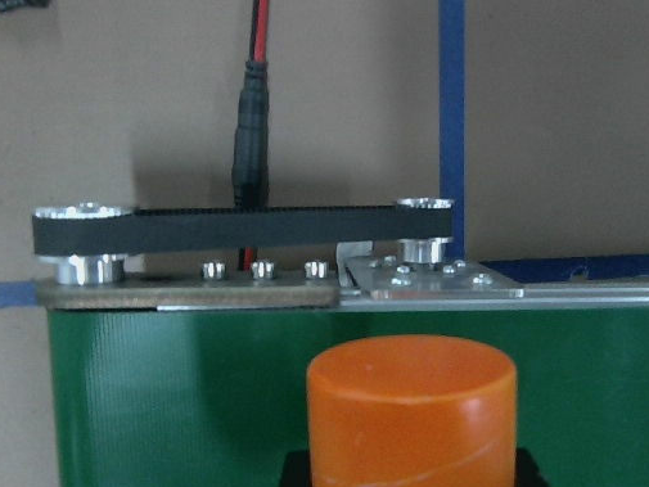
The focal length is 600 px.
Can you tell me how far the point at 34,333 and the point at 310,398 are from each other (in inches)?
5.75

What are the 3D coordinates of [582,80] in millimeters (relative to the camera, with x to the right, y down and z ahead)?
(102, -64, 232)

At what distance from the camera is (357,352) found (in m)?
0.142

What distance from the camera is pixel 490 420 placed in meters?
0.119

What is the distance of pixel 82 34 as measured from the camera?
0.716 ft

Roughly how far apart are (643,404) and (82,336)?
0.529ft

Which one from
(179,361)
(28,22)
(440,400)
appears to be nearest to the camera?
(440,400)

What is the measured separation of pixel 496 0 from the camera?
0.741 feet

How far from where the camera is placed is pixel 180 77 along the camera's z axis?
0.728ft

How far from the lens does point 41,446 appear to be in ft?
0.777

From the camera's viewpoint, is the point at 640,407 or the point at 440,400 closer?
the point at 440,400

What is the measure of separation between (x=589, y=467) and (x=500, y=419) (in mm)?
74

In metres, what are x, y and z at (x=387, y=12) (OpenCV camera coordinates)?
(0.023, -0.086, 0.224)

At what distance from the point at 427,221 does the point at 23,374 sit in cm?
16.4

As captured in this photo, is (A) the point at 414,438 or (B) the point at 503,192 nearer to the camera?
(A) the point at 414,438

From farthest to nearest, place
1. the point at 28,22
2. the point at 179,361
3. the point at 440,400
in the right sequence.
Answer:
1. the point at 28,22
2. the point at 179,361
3. the point at 440,400

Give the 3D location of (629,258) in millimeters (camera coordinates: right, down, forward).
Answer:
(128, 6, 243)

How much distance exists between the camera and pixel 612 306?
169 millimetres

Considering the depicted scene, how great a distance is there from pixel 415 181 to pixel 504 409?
125 mm

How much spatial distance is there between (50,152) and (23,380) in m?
0.088

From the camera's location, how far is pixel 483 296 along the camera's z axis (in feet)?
0.553

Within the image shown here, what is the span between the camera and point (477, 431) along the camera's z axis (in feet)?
0.385

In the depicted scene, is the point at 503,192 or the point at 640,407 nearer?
the point at 640,407
